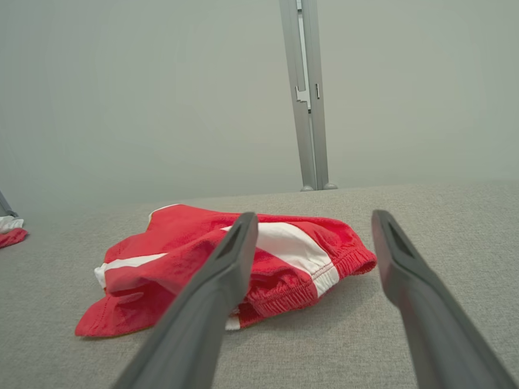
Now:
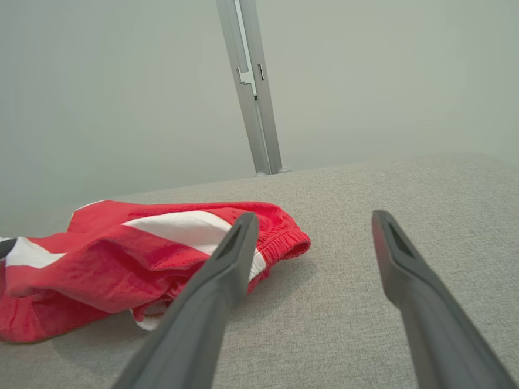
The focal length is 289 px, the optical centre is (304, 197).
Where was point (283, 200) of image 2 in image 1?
[341, 217]
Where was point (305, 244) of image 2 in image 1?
[373, 262]
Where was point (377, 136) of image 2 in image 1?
[426, 158]
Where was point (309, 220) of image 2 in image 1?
[368, 239]
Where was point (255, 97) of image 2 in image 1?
[309, 111]
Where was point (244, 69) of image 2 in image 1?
[302, 88]
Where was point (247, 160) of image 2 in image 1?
[296, 175]
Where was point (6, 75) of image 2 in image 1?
[88, 84]
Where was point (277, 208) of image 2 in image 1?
[346, 226]
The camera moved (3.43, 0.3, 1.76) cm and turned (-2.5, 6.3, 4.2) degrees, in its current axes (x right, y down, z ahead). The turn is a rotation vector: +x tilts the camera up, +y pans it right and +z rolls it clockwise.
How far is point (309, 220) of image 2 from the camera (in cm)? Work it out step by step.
In image 1: (368, 239)
Lens distortion: small
Corrected for the turn = (368, 239) rotated by (2.5, -6.3, -4.2) degrees = (337, 222)
Disparity in x = 337 - 309 = 28 px
Pixels from centre = 337 - 304 = 33 px
Depth = (focal length · move right - pixels from centre · move ahead) / disparity = (289 · 3.43 - 33 · 1.76) / 28 = (991.27 - 58.08) / 28 = 933.19 / 28 = 33.3 cm
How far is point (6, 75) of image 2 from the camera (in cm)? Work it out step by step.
In image 1: (88, 84)
Lens distortion: too large to triangulate
Estimated depth ≈ 60.4 cm
